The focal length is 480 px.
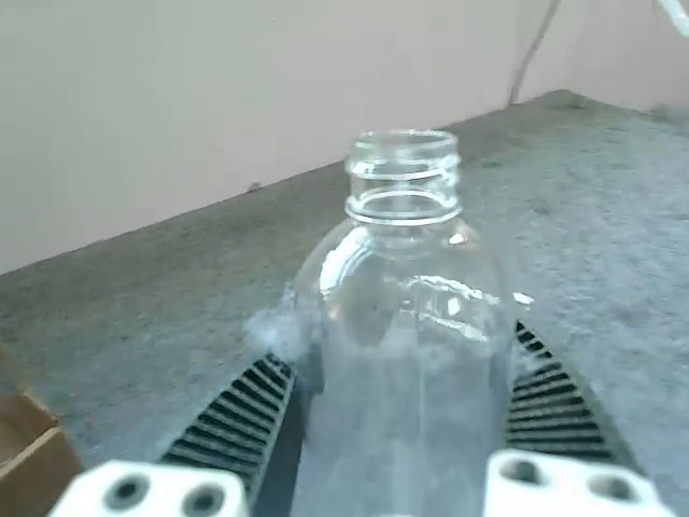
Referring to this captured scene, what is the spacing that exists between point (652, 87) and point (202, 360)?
917 mm

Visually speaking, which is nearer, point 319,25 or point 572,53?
point 319,25

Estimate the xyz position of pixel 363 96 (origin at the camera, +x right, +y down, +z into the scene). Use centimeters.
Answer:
(2.0, -17.6, 52.8)

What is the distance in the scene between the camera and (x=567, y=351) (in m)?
0.284

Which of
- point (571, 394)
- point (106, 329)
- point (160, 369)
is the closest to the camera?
point (571, 394)

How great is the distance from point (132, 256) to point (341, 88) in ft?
0.876

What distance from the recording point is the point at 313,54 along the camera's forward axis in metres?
0.474

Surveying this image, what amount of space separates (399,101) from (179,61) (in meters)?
0.252

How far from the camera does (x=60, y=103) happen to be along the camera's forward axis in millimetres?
376

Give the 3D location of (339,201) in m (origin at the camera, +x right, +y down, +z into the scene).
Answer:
(-0.005, -0.054, 0.463)

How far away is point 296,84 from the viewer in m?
0.478

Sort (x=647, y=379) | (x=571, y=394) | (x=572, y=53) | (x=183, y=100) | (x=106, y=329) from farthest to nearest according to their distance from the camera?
(x=572, y=53)
(x=183, y=100)
(x=106, y=329)
(x=647, y=379)
(x=571, y=394)

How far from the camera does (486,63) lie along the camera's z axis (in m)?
0.608

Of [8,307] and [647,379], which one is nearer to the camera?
[647,379]

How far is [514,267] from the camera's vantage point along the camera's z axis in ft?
1.166

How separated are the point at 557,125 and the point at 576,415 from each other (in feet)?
1.893

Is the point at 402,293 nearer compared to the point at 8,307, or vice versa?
the point at 402,293

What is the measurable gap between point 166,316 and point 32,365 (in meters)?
0.085

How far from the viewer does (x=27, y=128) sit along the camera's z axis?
370 millimetres

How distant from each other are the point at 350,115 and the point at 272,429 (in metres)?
0.472

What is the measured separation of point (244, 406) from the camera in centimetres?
10.0

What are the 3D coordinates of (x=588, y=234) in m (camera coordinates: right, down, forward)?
(0.193, -0.020, 0.386)

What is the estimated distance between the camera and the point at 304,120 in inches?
19.64
